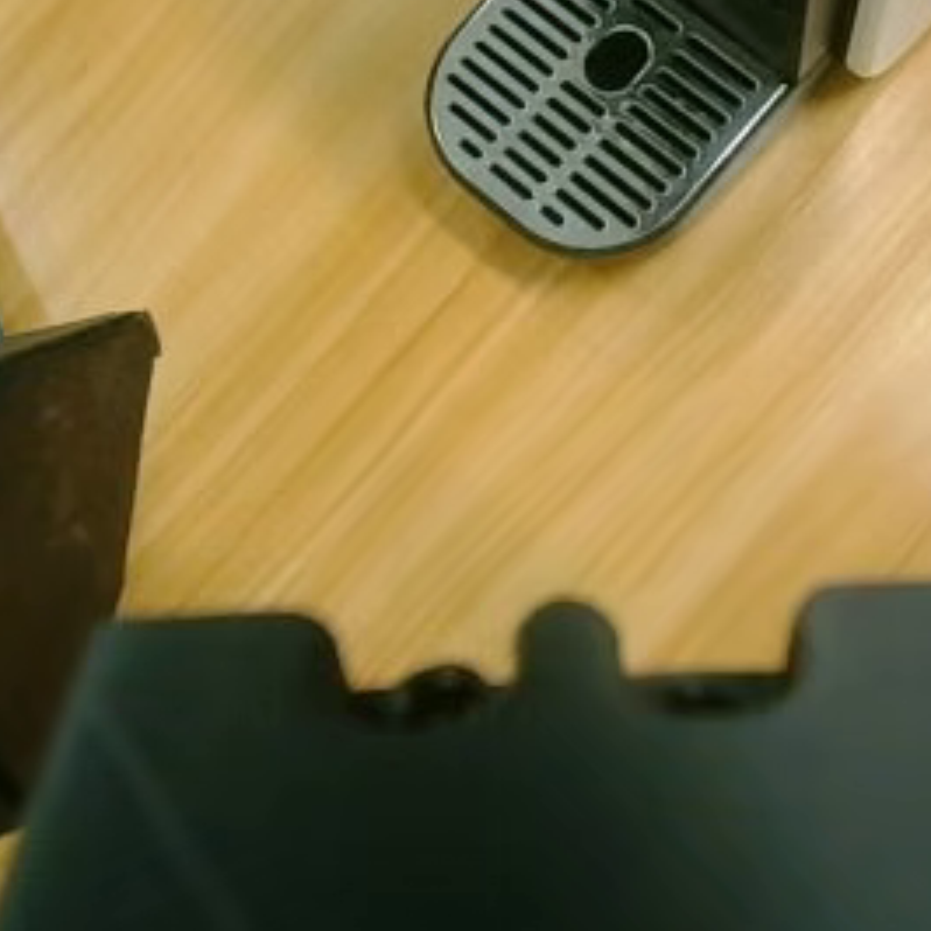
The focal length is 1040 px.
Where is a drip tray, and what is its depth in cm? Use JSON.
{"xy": [593, 103], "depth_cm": 27.9}
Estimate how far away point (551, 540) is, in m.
0.285
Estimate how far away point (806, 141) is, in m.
0.293
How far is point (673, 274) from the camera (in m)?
0.293
